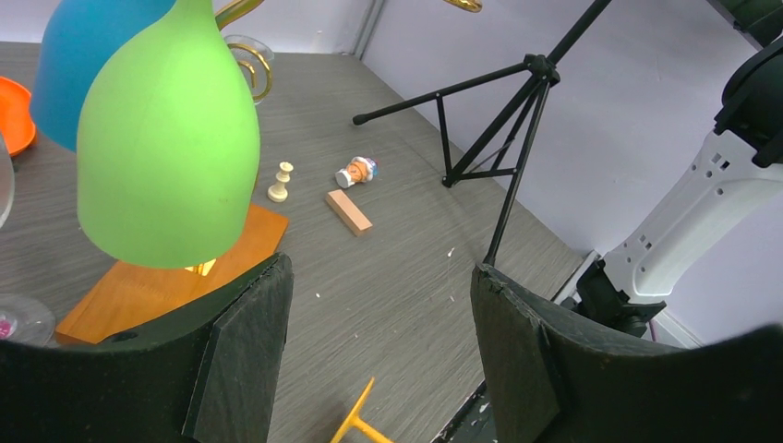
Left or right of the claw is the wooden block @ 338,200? left
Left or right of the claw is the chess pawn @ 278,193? left
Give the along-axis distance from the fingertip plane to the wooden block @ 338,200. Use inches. 11.8 inches
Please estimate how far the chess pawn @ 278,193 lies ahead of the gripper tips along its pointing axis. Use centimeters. 28.2 centimeters
